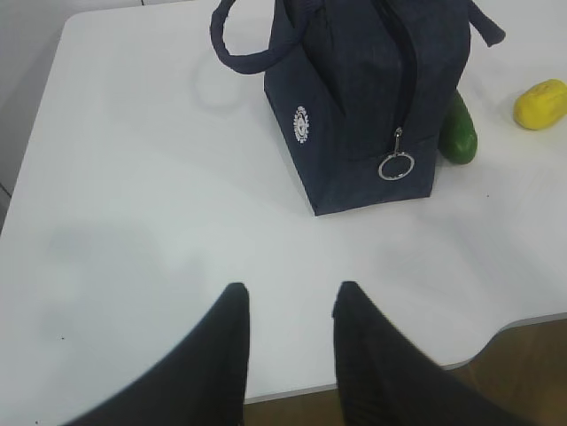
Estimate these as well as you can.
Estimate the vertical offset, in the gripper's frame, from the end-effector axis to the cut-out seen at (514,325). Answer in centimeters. Move the gripper 16.4 centimeters down.
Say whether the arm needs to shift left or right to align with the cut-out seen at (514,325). Pretty sure it's right.
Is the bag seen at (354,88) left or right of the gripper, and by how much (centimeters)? Best guess: 5.0 centimeters right.
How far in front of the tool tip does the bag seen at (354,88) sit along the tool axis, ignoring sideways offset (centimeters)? It's 23.6 centimeters.
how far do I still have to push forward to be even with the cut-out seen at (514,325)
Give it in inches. Roughly 8.4 inches.
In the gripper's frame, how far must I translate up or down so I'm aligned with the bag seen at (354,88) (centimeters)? It's 3.2 centimeters up.
